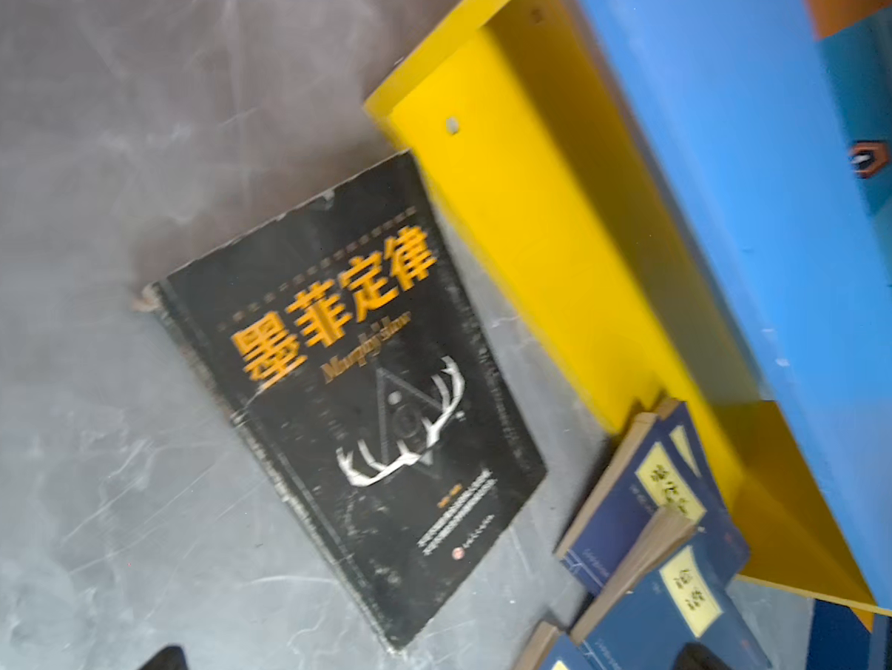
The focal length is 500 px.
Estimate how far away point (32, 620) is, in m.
0.188
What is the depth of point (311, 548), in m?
0.256
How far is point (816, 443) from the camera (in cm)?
29.7
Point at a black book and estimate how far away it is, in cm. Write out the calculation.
Location: (321, 320)
Edge pixels: (276, 219), (472, 568)
Apparent span = sqrt((472 - 276)^2 + (568 - 219)^2) = 400 px
True span: about 20.7 cm
Distance = focal length * true span / apparent span = 500 * 20.7 / 400 = 25.9 cm
